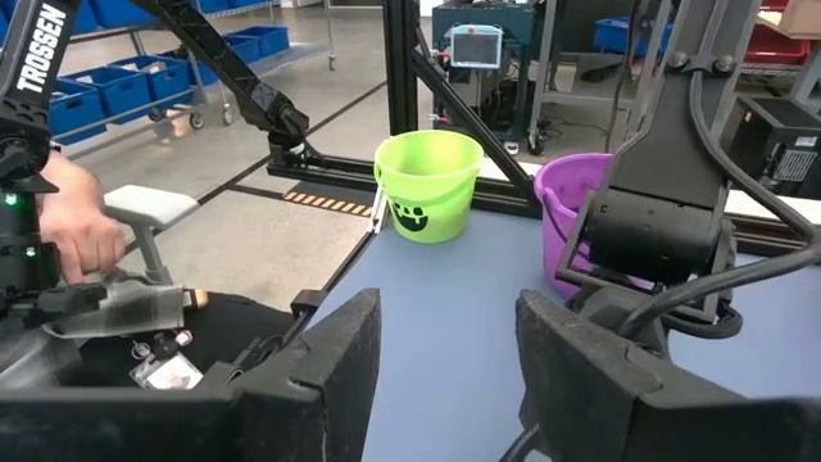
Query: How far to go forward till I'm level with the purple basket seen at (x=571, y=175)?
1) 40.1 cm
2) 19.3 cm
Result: 1
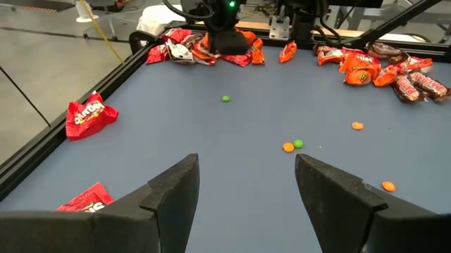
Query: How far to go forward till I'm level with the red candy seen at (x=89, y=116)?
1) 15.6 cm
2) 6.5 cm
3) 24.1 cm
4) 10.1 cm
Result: 3
